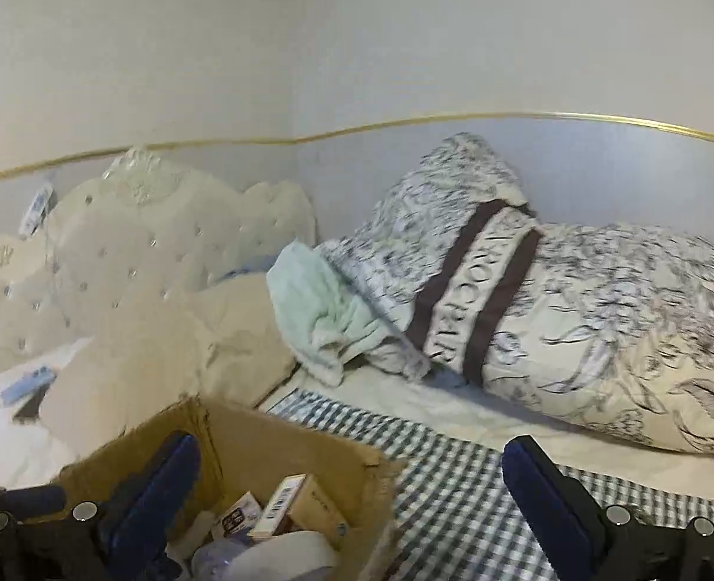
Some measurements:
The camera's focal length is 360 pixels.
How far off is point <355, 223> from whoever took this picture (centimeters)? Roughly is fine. Roughly 157 cm.
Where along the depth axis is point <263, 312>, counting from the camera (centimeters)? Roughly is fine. Its depth is about 66 cm.
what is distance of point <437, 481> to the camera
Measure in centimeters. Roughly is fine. The camera is 38 cm from point <437, 481>.
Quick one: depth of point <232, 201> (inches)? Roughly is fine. 53 in from the camera.
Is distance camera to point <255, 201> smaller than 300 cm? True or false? True
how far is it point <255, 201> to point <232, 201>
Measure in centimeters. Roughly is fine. Around 12 cm.
